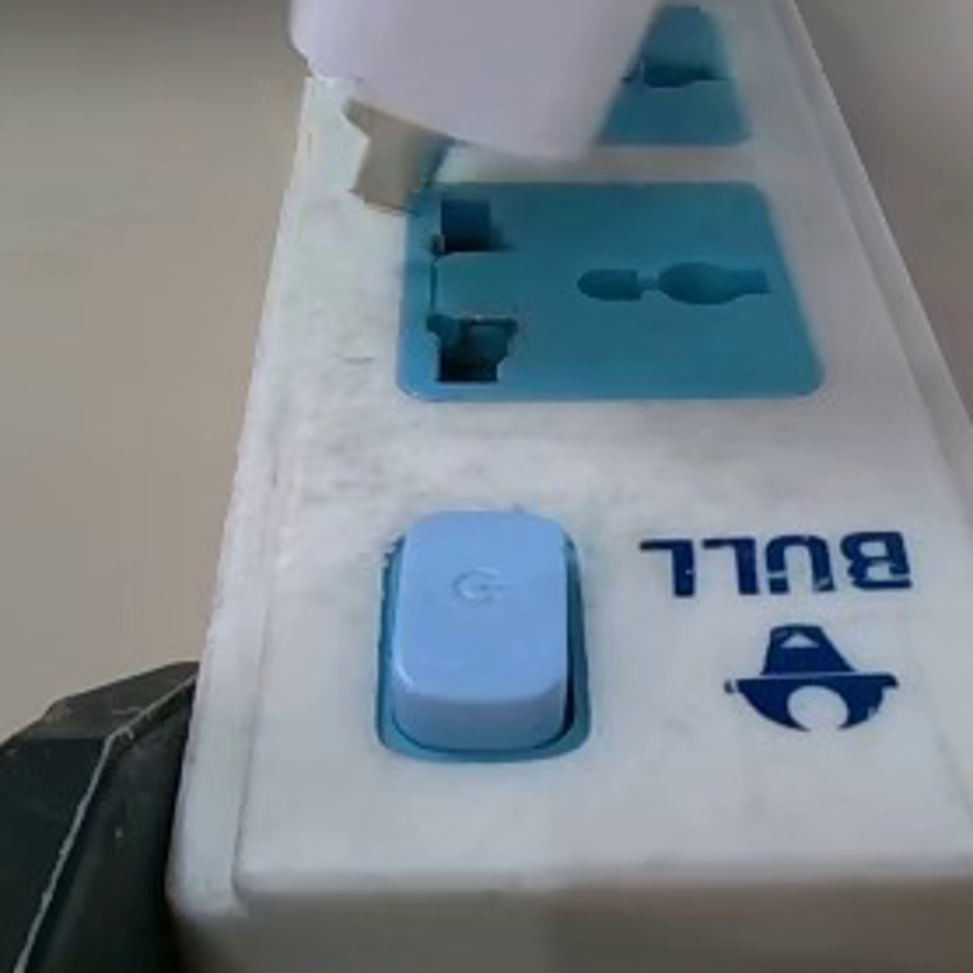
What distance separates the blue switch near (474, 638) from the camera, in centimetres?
7.9 centimetres.

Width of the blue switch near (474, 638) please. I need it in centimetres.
1.1 centimetres.

